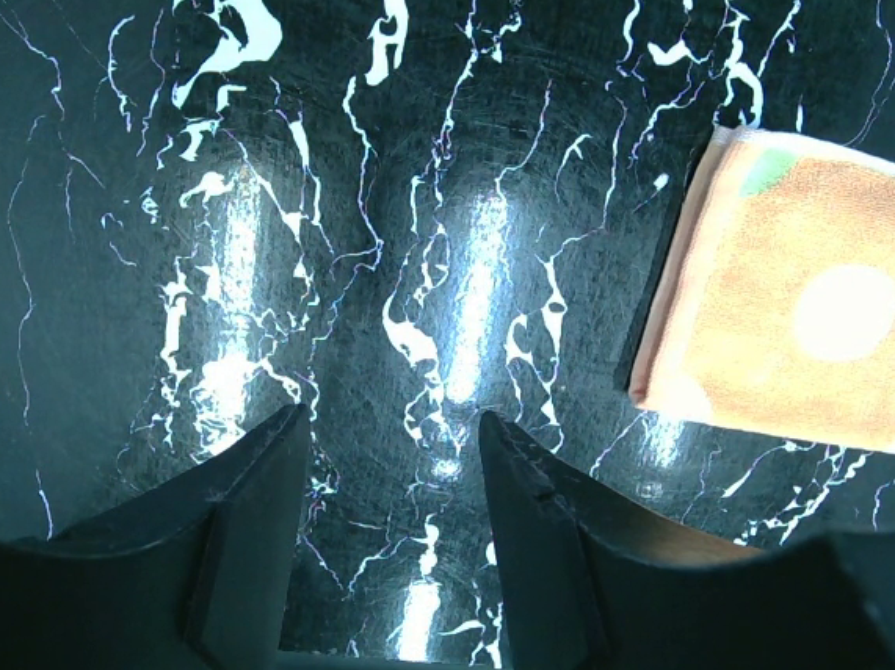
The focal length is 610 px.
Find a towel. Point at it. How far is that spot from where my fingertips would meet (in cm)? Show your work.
Where the fingertips would meet: at (394, 423), depth ≈ 14.9 cm
Towel: at (773, 329), depth ≈ 26.4 cm
Forward = object depth - fingertip depth = 26.4 - 14.9 = 11.5 cm
Right of the fingertips ≈ 16.4 cm
Down from the fingertips ≈ -2.6 cm
Distance = √(forward² + right² + down²) = √(11.5² + 16.4² + (-2.6)²) = 20.2 cm
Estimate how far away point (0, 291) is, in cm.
24.8
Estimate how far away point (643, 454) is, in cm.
28.8
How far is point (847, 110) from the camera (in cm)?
24.3
